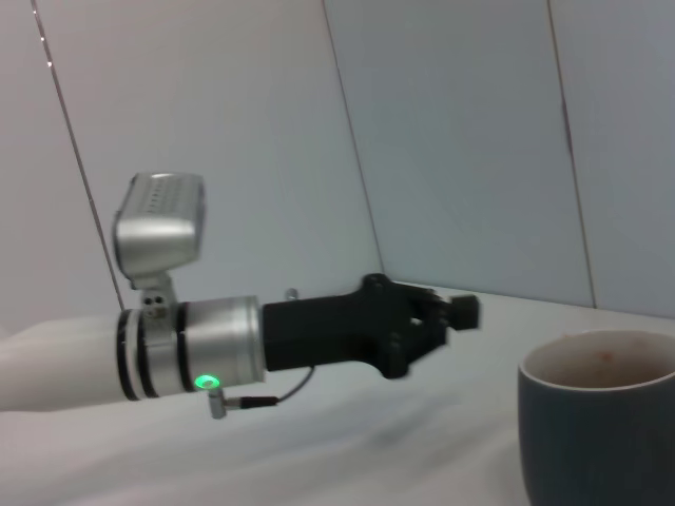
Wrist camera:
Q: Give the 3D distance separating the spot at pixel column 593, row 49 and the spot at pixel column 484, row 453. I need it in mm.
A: Around 384 millimetres.
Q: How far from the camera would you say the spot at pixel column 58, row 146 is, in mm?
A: Approximately 800 millimetres.
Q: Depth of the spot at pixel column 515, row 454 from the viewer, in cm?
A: It's 41.9 centimetres away.
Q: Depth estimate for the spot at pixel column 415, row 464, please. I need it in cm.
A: 43.2 centimetres from the camera.
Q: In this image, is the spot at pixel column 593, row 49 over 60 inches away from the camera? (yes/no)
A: no
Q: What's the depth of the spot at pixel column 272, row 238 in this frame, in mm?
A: I'd say 949 millimetres.
